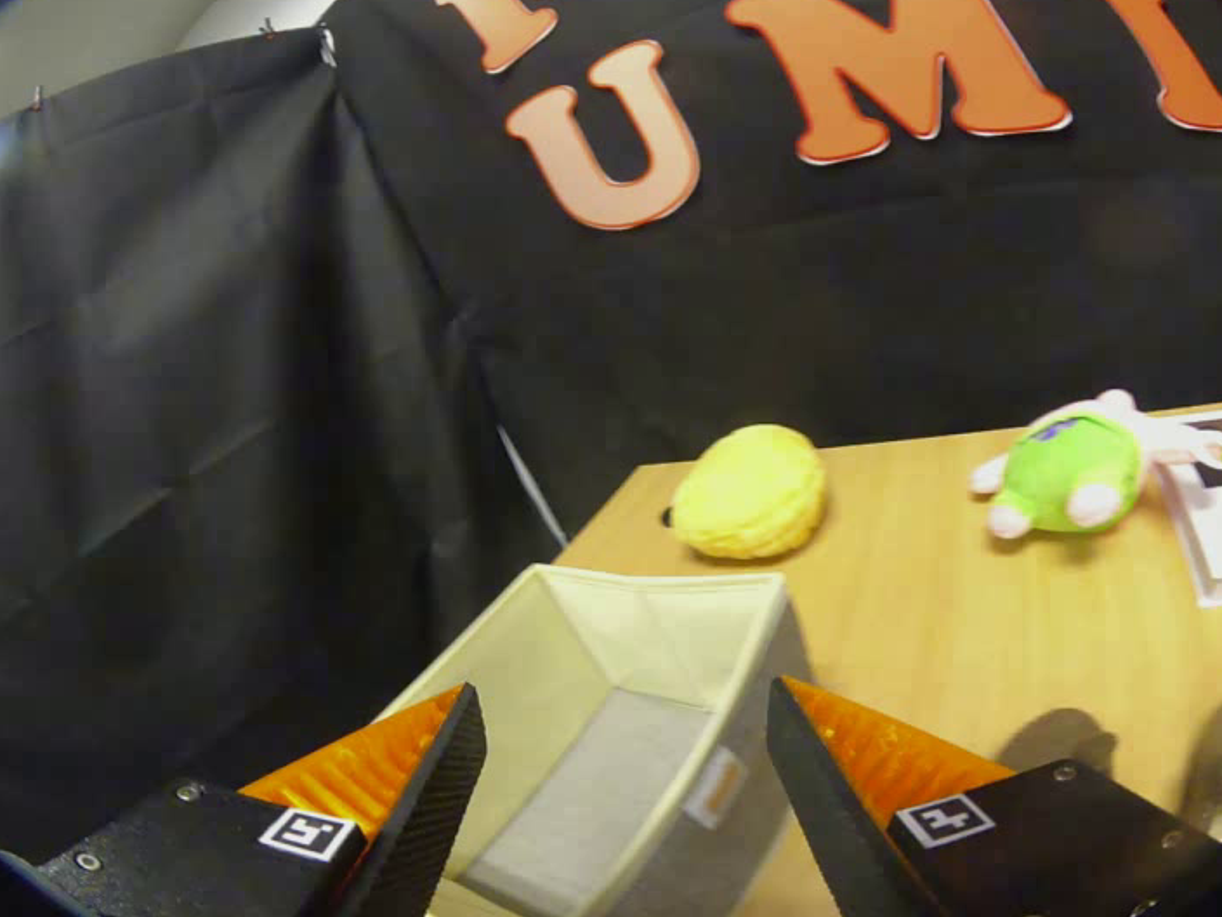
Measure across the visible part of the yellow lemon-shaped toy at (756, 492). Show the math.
Physical size ≈ 15.0 cm
Edge pixels: (676, 492), (823, 492)
Size in the image = 823 - 676 = 147 px
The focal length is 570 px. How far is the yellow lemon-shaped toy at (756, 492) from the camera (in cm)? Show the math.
Distance from the camera = focal length * physical size / size in the image = 570 * 15.0 / 147 = 58.2 cm
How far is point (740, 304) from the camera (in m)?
0.774
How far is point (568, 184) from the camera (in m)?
0.804
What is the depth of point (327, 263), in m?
0.889
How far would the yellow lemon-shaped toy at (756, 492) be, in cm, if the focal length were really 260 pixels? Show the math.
Distance from the camera = focal length * physical size / size in the image = 260 * 15.0 / 147 = 26.5 cm
